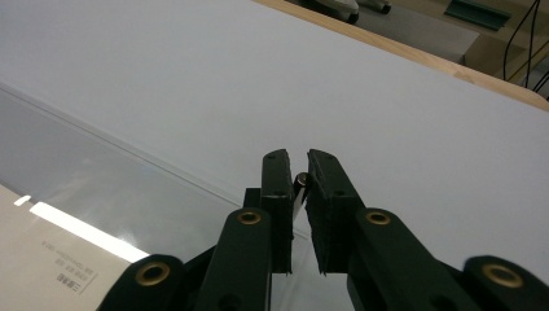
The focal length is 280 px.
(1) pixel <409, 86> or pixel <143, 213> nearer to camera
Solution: pixel <143, 213>
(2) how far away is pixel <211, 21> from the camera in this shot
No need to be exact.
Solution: 28 centimetres
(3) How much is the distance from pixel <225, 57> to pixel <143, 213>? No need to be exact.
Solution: 15 centimetres
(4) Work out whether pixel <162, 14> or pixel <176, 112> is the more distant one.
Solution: pixel <162, 14>
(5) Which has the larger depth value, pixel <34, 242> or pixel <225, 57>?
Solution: pixel <225, 57>
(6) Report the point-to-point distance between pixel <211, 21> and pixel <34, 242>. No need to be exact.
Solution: 23 centimetres
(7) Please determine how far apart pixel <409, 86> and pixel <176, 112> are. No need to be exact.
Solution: 21 centimetres
